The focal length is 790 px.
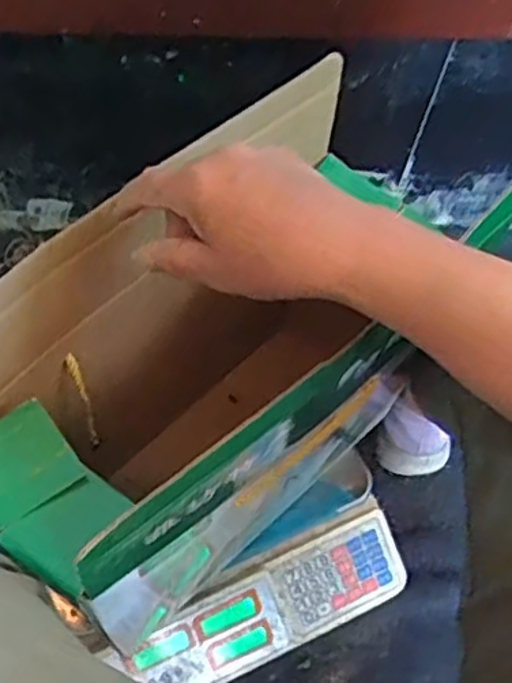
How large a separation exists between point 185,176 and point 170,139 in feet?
1.601

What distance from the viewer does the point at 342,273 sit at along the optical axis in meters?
0.384

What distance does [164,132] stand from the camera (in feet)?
2.801

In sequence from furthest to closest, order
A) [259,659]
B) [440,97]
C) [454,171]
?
[454,171] > [440,97] > [259,659]

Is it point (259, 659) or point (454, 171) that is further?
point (454, 171)

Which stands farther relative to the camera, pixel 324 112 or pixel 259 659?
pixel 259 659

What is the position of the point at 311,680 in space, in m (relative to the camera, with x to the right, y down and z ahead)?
(0.054, 0.335, 0.749)

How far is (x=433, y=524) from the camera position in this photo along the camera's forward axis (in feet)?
2.741

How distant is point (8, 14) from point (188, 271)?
379mm

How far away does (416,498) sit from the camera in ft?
2.778

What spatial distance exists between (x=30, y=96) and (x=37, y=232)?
7.97 inches

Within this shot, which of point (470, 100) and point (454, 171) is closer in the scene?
point (470, 100)

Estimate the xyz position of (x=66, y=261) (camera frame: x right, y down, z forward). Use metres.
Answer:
(-0.112, -0.045, 0.464)

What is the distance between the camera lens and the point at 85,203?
3.012 ft

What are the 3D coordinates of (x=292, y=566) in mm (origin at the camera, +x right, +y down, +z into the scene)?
(34, 218, 746)

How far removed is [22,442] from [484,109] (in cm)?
59.2

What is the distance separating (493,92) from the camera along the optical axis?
82.6 cm

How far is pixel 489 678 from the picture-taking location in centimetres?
45.0

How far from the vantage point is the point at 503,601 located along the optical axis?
44.1 cm

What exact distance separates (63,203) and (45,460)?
0.505 meters

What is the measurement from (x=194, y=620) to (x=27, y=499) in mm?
303

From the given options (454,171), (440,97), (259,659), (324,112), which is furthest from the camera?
(454,171)

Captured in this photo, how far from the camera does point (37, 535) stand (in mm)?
459
